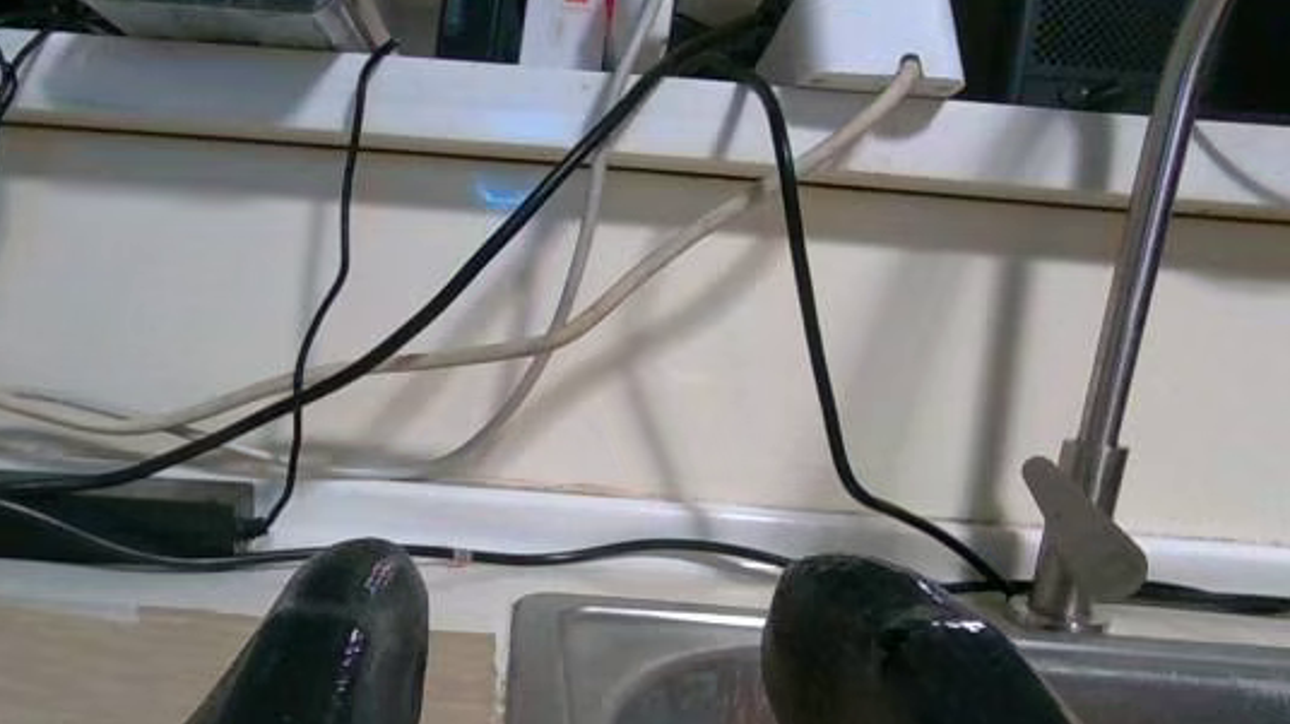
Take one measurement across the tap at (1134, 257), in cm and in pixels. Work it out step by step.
True size ≈ 26.6 cm
Edge pixels: (1064, 630), (1177, 32)
Size in the image = √((1177 − 1064)² + (630 − 32)²) = 609 px
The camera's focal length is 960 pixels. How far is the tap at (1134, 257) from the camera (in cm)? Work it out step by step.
Distance = focal length × true size / size in the image = 960 × 26.6 / 609 = 41.9 cm
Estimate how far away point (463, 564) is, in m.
0.488
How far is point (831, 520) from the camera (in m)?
0.513
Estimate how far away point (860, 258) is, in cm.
48.8
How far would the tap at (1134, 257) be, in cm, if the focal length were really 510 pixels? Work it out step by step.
Distance = focal length × true size / size in the image = 510 × 26.6 / 609 = 22.3 cm
